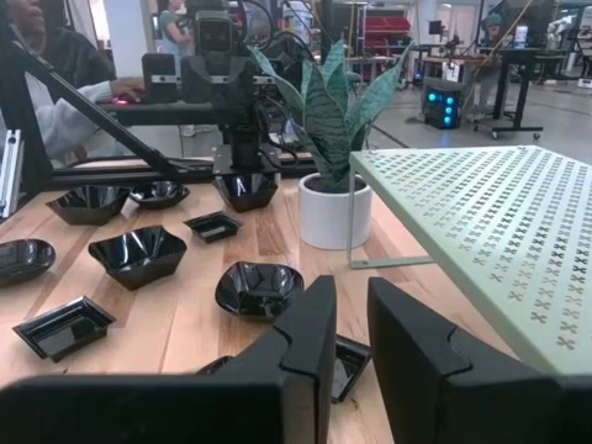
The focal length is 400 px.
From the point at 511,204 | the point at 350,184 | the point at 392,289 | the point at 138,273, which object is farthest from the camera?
the point at 350,184

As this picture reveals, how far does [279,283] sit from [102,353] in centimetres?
16.6

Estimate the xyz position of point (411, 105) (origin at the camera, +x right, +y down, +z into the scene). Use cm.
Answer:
(146.8, -147.9, 503.1)

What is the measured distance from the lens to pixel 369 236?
1.768 feet

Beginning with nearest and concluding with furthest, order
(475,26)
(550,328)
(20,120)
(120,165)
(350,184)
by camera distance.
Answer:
(550,328) → (350,184) → (20,120) → (120,165) → (475,26)

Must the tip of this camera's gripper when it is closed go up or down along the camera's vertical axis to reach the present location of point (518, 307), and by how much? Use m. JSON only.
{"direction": "down", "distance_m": 0.020}

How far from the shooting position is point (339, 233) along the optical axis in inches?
19.44

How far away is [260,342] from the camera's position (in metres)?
0.07

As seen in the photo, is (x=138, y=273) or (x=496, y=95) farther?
(x=496, y=95)

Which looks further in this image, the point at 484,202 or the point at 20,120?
the point at 20,120

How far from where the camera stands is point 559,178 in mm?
340

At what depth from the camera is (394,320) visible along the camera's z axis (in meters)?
0.08

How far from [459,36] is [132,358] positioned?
4837 mm

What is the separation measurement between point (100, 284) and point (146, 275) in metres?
0.06

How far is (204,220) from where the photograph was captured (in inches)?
22.28

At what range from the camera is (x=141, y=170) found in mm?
768

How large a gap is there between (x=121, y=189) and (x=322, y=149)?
0.36m

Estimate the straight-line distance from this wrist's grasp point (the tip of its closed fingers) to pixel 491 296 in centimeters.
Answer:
11.0

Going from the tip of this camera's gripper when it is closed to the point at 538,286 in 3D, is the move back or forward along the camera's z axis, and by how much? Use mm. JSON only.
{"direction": "forward", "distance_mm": 82}

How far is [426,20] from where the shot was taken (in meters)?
4.33

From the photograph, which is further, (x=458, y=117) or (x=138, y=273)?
(x=458, y=117)

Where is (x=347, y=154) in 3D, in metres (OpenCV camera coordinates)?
(0.060, -0.077, 0.462)

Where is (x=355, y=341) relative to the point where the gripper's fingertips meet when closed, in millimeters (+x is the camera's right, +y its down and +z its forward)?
(35, 80, 225)

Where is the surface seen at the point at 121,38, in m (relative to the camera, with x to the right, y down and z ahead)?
(-1.276, -1.343, 2.995)

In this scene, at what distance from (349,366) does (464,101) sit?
178.27 inches

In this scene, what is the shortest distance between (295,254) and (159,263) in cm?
15.8

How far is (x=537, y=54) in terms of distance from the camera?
3.84 metres
